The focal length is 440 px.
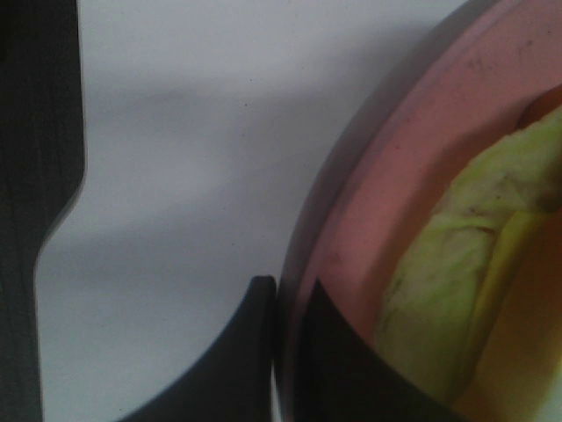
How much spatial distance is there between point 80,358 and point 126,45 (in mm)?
166

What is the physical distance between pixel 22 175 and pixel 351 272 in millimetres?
154

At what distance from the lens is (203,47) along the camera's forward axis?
7.79 inches

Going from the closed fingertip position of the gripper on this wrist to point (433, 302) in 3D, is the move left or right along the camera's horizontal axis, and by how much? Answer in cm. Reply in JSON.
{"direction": "right", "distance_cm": 4.6}

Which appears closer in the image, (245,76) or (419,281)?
(419,281)

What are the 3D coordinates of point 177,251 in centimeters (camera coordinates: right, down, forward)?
(-5.5, 3.1, 23.4)

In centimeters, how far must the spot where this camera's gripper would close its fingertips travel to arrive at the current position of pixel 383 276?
3.4

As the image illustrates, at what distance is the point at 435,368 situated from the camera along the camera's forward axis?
0.441ft

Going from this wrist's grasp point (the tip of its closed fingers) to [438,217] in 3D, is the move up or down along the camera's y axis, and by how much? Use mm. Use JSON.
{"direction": "up", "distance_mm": 24}

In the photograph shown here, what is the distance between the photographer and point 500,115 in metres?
0.127

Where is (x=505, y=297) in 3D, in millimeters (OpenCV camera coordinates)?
(67, 31, 132)

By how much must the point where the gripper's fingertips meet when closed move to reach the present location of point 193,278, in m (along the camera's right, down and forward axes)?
(-0.048, 0.015, 0.122)

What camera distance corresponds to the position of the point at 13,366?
230 millimetres

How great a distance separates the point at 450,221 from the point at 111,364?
20.5cm

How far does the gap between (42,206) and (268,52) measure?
0.415ft

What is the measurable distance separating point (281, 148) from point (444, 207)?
0.113 metres

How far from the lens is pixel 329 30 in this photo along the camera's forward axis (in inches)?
8.30

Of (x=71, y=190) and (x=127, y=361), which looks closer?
(x=71, y=190)

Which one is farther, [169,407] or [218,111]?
[218,111]

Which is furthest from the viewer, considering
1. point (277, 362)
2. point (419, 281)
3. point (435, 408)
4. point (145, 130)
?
point (145, 130)

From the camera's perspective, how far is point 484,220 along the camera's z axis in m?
0.130

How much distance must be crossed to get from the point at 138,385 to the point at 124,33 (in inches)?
7.59

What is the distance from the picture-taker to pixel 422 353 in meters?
0.134

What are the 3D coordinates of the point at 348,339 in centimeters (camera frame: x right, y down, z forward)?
(1.3, 2.8, 8.4)

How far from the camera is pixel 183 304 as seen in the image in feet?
0.809

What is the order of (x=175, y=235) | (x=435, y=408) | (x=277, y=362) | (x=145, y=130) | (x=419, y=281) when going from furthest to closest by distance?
1. (x=175, y=235)
2. (x=145, y=130)
3. (x=419, y=281)
4. (x=277, y=362)
5. (x=435, y=408)

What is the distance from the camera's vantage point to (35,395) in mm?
240
